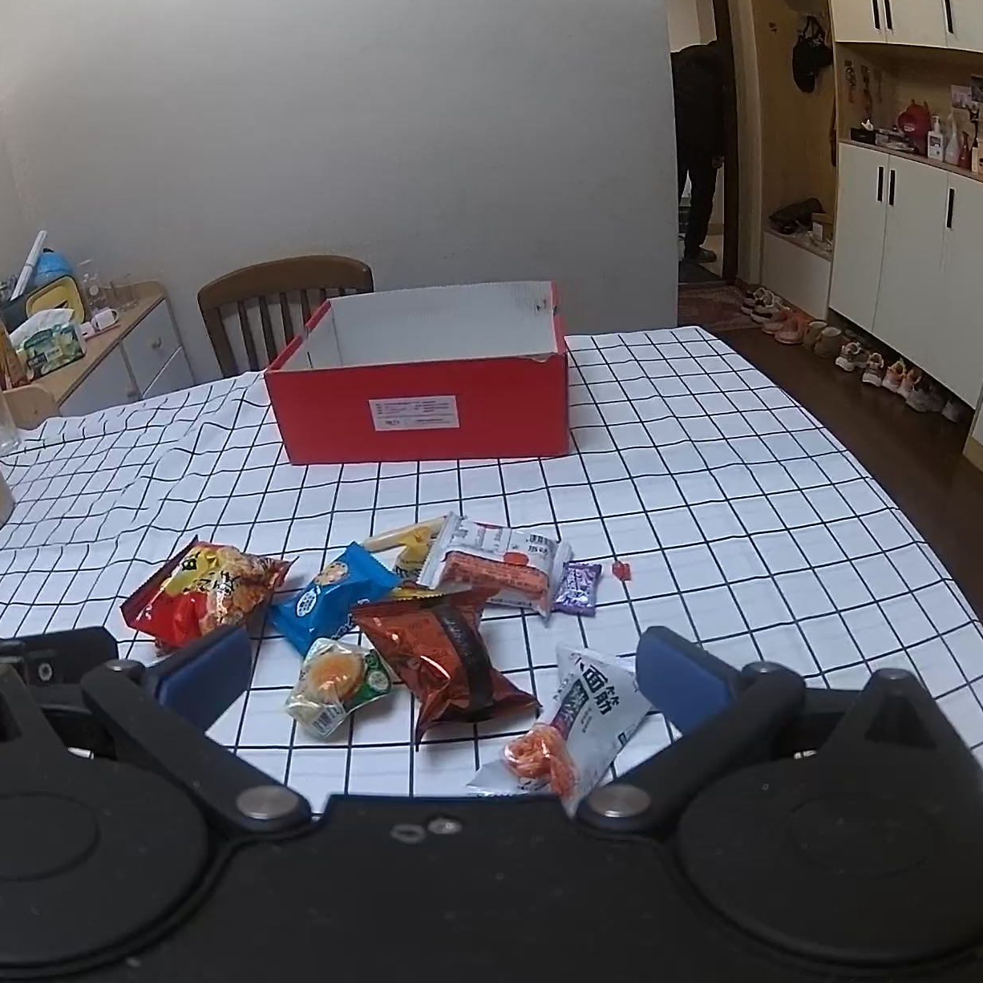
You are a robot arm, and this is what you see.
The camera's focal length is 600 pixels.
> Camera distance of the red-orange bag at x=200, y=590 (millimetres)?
402 millimetres
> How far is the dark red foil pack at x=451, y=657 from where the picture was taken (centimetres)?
32.4 centimetres
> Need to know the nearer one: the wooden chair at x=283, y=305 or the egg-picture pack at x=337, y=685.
the egg-picture pack
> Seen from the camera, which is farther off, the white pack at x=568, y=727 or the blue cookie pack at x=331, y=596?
the blue cookie pack
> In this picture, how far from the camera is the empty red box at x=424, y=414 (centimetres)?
54.8 centimetres
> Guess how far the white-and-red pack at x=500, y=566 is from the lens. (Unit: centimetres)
40.6 centimetres
